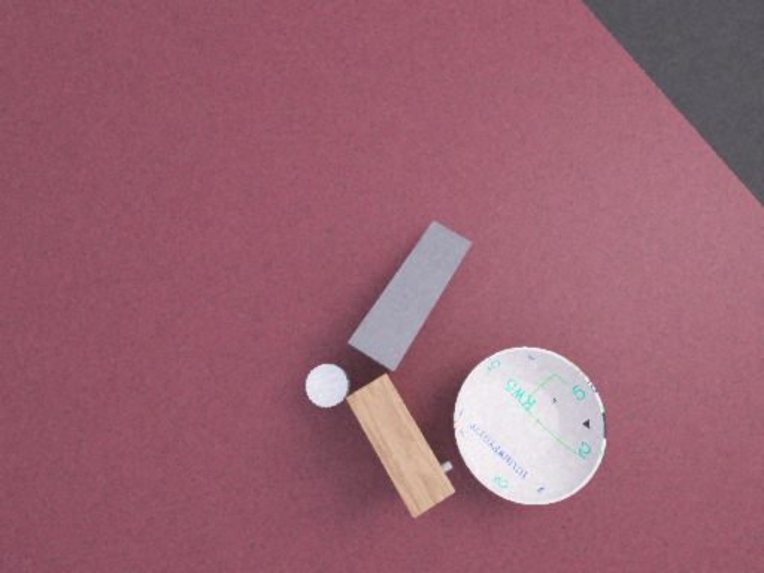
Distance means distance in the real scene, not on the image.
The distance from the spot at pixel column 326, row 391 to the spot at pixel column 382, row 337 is 7.3 cm.
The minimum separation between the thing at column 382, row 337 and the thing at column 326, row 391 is 2.2 cm.
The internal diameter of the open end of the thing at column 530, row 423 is 12.1 cm.
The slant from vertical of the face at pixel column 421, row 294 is 68°.
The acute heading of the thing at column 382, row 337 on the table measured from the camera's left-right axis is 58°.
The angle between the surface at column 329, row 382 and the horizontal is 0°.
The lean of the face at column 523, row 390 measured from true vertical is 90°.
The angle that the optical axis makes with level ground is 78°.
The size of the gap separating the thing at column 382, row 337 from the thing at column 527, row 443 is 5.5 cm.
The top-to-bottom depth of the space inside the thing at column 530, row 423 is 3.2 cm.
